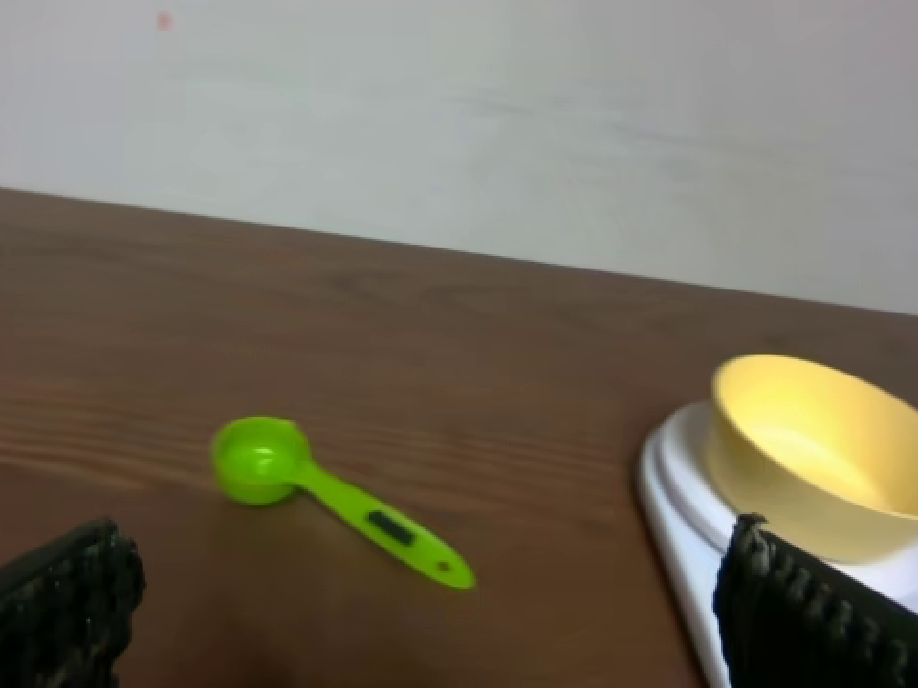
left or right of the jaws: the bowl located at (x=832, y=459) right
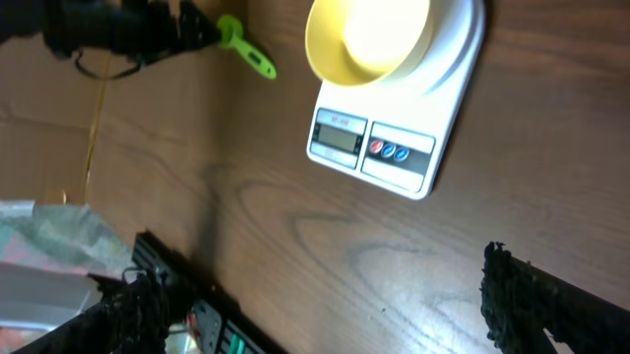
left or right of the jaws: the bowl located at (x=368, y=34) right
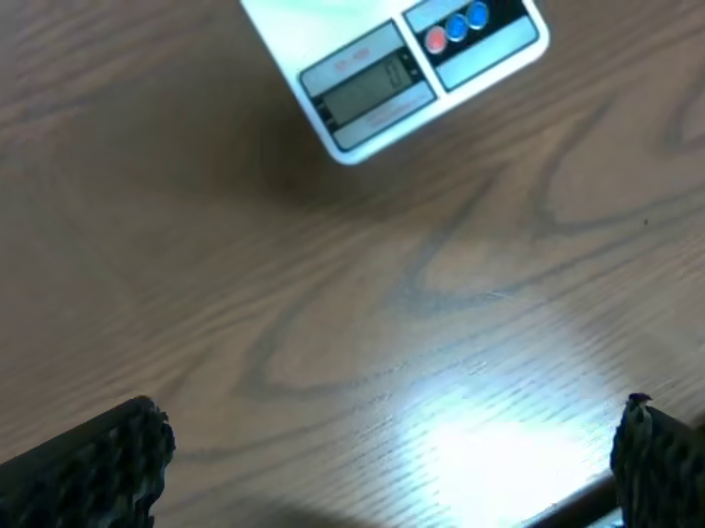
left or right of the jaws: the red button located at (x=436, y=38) right
